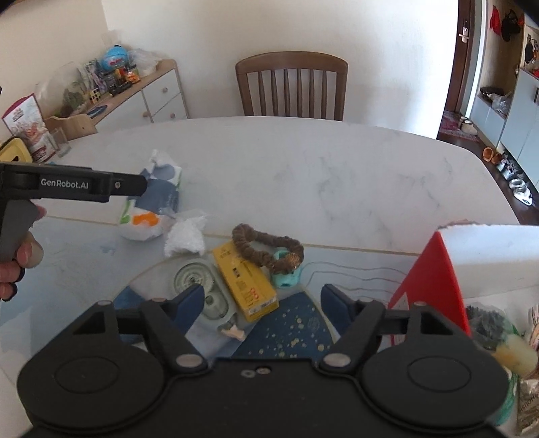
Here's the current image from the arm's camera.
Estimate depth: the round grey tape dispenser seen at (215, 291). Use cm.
22.4
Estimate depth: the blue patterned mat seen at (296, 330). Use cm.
20.7
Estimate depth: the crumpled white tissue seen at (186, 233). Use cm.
25.9
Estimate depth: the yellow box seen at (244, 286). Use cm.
20.5
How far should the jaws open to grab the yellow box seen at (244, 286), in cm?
3.2
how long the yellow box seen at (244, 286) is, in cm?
7.5
